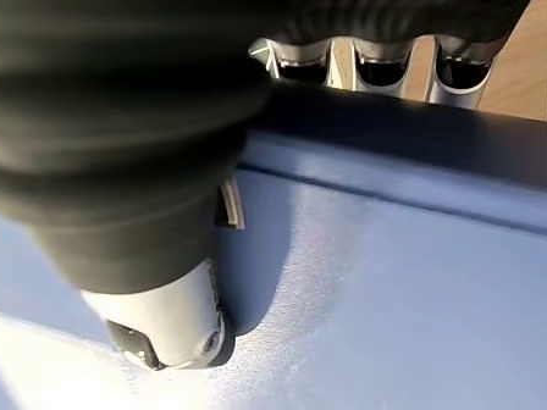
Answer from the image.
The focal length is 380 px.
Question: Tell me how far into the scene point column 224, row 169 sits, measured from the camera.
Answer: ~7 cm

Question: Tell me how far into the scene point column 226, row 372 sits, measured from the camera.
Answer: ~12 cm

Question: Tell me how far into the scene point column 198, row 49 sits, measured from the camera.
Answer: ~6 cm

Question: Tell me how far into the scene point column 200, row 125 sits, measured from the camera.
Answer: ~6 cm

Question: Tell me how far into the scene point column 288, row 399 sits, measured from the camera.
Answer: ~12 cm

